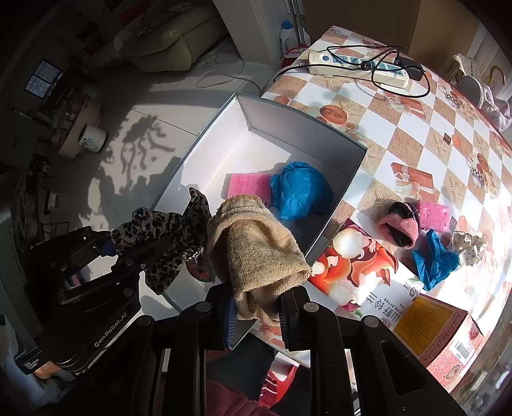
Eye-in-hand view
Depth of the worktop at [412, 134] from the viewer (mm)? 263 millimeters
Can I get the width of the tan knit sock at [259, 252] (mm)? 50 millimeters
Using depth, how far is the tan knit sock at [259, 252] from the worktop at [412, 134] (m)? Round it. 0.38 meters
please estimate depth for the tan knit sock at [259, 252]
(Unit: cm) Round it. 10 centimeters
